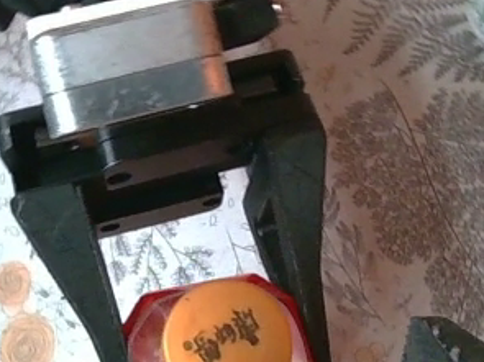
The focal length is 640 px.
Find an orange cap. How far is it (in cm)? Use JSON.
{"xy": [227, 330], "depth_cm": 14.0}
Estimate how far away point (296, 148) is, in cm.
19.8
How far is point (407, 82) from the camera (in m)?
0.396
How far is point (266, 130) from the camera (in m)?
0.201
